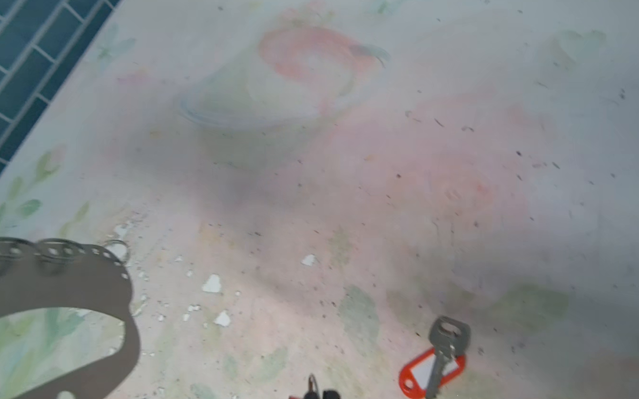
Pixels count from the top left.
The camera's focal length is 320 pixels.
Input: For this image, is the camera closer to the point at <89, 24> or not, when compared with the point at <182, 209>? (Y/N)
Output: N.
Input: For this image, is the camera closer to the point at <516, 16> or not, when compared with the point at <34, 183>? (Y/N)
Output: Y.
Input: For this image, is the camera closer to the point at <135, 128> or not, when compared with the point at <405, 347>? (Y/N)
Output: N.
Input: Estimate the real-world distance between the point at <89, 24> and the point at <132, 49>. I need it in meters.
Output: 0.192 m.
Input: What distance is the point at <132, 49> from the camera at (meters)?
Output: 0.539 m.
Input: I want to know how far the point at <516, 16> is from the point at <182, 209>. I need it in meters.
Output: 0.385 m.
